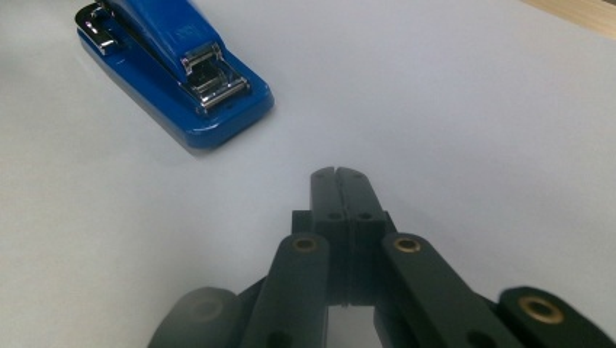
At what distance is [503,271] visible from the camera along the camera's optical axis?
0.122m

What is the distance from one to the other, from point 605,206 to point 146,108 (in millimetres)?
220

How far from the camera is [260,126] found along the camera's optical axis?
0.160 meters

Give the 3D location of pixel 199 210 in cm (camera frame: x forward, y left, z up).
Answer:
(13.4, 4.6, -1.6)

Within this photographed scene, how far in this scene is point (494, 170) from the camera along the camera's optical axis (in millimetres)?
148

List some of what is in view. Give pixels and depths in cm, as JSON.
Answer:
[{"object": "stapler", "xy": [175, 68], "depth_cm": 14.0}]

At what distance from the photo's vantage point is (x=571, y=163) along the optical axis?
152 millimetres

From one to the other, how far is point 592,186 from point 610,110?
60 millimetres

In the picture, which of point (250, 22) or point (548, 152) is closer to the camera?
point (548, 152)

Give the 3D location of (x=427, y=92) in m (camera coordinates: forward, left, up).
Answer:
(0.177, -0.068, 0.046)

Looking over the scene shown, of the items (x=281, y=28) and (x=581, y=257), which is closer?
(x=581, y=257)

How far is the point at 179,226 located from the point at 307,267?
0.085m

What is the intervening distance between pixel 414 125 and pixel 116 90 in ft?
0.529

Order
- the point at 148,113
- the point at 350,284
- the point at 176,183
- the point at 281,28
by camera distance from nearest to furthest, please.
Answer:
the point at 350,284 → the point at 176,183 → the point at 148,113 → the point at 281,28

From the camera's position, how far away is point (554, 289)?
119mm

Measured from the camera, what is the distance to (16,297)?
0.371ft

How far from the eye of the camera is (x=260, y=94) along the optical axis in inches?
6.17

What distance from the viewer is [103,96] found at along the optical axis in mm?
169
